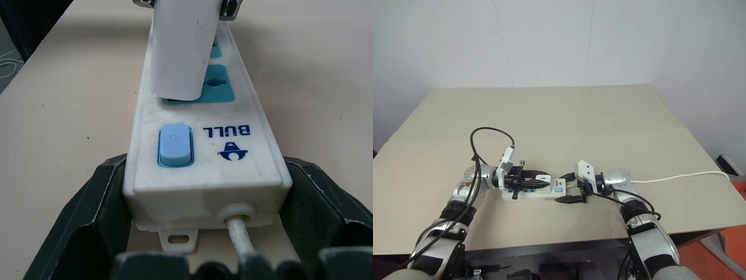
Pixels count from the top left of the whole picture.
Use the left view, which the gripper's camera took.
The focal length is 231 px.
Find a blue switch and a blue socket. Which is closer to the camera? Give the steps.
Blue switch: at (174, 145), depth: about 7.9 cm
Blue socket: at (216, 84), depth: about 11.3 cm
Depths: 7.9 < 11.3
Answer: blue switch
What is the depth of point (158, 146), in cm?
8.4
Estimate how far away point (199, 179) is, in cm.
7.3
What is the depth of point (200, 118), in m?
0.09
